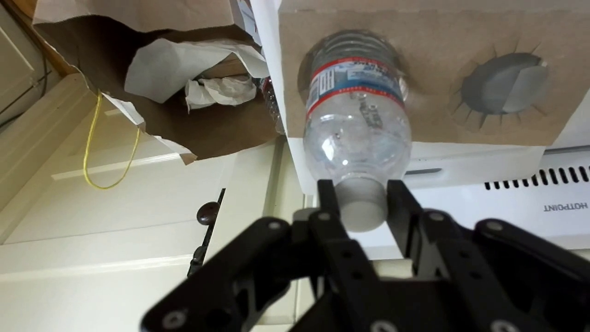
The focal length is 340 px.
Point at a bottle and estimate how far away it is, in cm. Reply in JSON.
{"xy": [357, 137], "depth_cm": 17.1}
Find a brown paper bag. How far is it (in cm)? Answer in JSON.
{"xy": [97, 39], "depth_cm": 46.3}
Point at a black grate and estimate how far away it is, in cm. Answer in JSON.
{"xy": [551, 176], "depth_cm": 42.2}
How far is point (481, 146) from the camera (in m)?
0.38
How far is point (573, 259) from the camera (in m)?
0.10
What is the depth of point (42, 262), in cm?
84.2
